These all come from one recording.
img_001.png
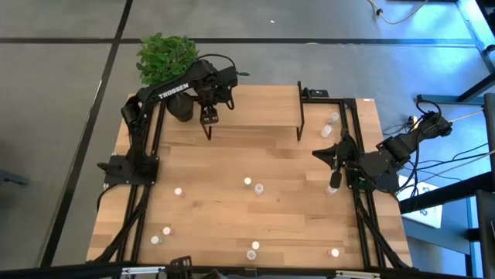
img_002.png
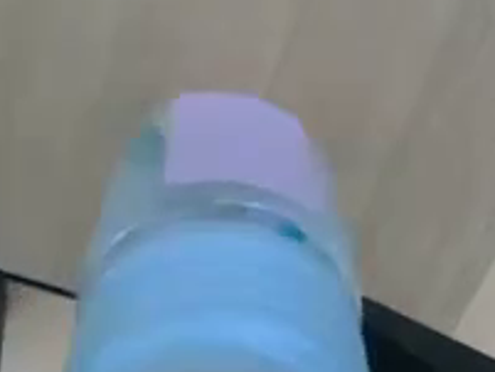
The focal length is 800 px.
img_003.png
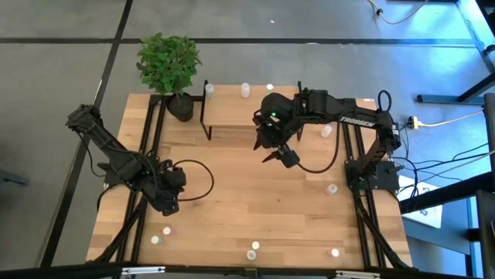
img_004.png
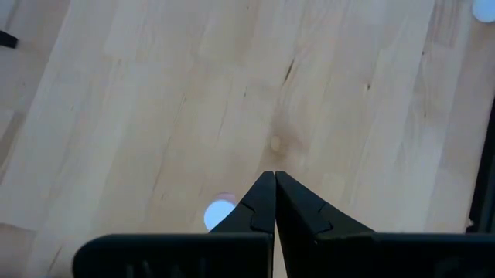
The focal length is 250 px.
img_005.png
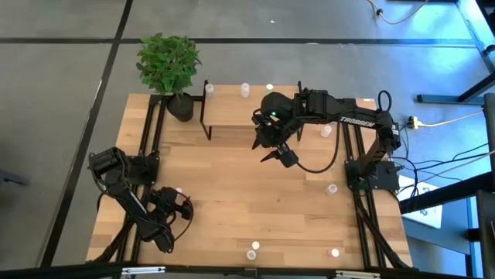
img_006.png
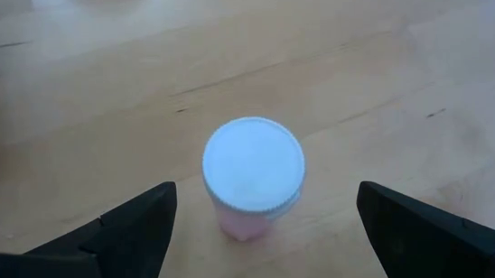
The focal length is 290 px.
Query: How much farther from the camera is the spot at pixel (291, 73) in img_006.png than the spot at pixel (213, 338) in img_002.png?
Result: 3.9 inches
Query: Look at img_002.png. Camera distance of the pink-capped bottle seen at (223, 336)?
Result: 2.7 inches
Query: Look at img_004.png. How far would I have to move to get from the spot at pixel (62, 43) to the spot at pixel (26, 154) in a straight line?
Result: 4.7 inches
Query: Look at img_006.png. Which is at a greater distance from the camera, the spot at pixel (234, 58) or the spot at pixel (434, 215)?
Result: the spot at pixel (234, 58)
